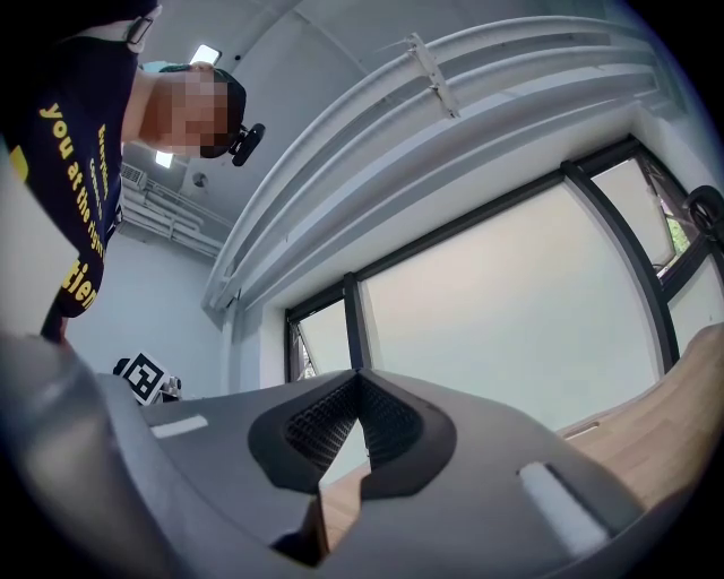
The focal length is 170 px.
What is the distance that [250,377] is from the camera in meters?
1.384

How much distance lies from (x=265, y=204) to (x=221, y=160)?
161.7cm

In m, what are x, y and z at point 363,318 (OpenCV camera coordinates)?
(0.011, 0.221, 1.178)

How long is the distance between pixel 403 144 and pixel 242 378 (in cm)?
241.6

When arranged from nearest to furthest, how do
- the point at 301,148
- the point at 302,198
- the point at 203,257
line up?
the point at 301,148 < the point at 302,198 < the point at 203,257

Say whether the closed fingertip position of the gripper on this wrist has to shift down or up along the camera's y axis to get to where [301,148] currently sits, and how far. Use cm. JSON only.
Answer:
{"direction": "up", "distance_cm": 68.5}

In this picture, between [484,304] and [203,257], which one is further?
[203,257]

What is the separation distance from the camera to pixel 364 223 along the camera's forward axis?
98.3 cm

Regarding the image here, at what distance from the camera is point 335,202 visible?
0.986 metres

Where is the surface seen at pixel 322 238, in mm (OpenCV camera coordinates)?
(-286, -356, 1210)

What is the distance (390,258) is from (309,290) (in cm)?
74.4

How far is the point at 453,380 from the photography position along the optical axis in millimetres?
747

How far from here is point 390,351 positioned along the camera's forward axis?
101.5 centimetres

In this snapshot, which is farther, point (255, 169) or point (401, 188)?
point (255, 169)

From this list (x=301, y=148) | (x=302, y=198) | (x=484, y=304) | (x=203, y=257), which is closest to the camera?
(x=301, y=148)

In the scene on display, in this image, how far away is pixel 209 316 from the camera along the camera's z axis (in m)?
1.845

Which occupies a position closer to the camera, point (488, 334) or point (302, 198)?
point (488, 334)

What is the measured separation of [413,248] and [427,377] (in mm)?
767

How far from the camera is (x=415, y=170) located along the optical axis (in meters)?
0.832

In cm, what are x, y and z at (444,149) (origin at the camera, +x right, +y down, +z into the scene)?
(44.5, -74.4, 73.2)

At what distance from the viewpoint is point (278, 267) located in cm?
145.3

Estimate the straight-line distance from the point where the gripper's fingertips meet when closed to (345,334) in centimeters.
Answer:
128.7

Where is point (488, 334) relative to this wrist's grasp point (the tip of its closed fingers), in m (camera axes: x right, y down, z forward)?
(0.621, 0.179, 0.604)

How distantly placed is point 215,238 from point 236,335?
1.422 m

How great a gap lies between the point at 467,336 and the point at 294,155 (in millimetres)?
1219

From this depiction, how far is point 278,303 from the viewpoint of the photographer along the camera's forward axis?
1578 mm

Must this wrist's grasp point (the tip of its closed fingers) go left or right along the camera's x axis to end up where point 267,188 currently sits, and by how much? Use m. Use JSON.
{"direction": "left", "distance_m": 0.497}
